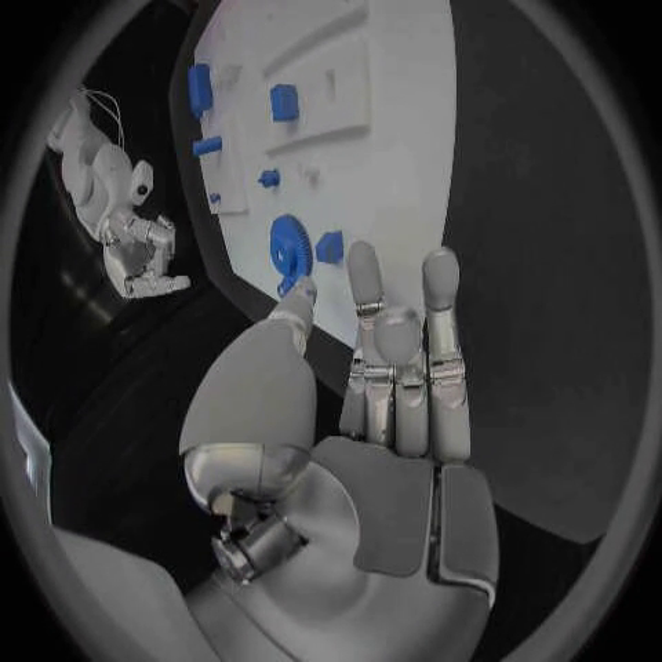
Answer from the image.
farther of the point at (345,189) and the point at (487,328) = point at (345,189)
the point at (367,203) camera depth (cm) = 13
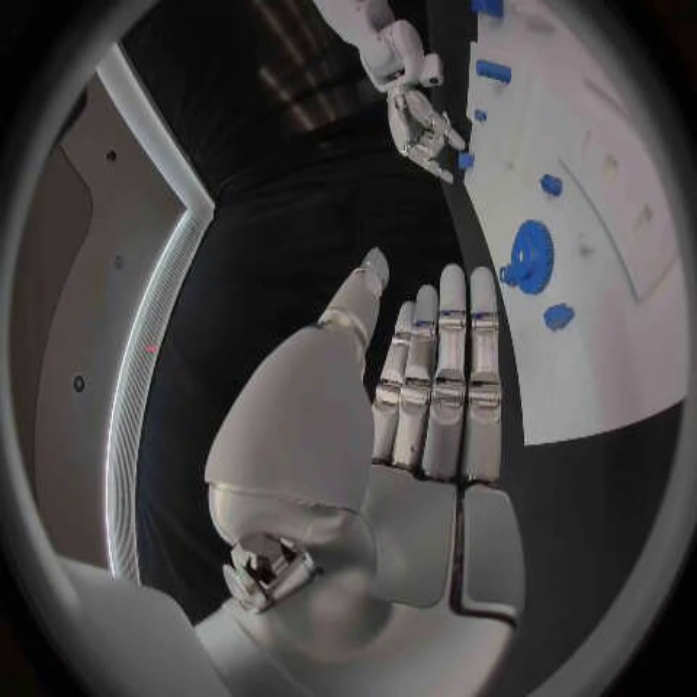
farther of the point at (497,219) and the point at (224,339) = point at (224,339)
the point at (298,278) camera depth (cm) = 84
